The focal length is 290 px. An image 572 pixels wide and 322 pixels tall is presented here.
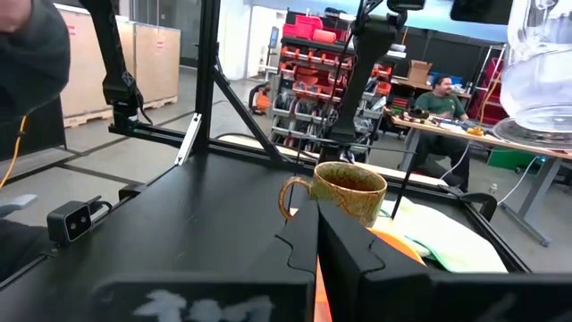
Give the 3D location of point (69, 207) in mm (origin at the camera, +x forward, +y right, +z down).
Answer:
(410, -312, 63)

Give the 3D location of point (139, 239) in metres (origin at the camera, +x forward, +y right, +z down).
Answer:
(0.447, -0.229, 0.119)

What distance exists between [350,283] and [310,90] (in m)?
2.47

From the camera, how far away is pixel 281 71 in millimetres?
2474

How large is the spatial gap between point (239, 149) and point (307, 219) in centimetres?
77.6

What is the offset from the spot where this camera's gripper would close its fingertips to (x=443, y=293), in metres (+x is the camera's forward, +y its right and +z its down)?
(-0.075, 0.008, -0.003)

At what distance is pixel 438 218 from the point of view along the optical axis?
2.015 feet

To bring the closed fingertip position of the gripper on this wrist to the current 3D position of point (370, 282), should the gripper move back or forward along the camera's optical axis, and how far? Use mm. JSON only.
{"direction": "back", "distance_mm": 55}

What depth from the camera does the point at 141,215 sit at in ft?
1.64

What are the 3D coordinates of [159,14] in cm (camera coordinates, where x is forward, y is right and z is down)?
(426.7, -189.7, -221.1)

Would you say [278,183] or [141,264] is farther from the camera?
[278,183]

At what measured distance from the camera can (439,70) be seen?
4016mm

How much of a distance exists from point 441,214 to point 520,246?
2529 mm

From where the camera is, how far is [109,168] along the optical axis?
95.19 inches

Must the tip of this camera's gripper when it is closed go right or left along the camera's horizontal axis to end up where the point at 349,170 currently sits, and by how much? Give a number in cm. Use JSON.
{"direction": "right", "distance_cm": 8.7}

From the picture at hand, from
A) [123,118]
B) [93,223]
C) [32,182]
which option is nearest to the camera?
[93,223]

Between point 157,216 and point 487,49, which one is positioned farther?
point 487,49

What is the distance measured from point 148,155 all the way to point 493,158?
438.2 centimetres

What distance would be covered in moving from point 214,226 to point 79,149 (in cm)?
279.5

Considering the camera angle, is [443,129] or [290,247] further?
[443,129]

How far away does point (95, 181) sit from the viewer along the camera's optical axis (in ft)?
7.22

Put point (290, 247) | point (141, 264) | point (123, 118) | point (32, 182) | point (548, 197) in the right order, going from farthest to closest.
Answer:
point (548, 197) → point (32, 182) → point (123, 118) → point (141, 264) → point (290, 247)

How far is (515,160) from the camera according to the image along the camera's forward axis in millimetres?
3901

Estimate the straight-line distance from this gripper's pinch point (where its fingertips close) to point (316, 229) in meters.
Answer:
0.03

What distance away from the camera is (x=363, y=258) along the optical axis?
6.3 centimetres

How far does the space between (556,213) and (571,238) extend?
2.031ft

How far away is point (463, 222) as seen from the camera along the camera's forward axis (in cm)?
68.1
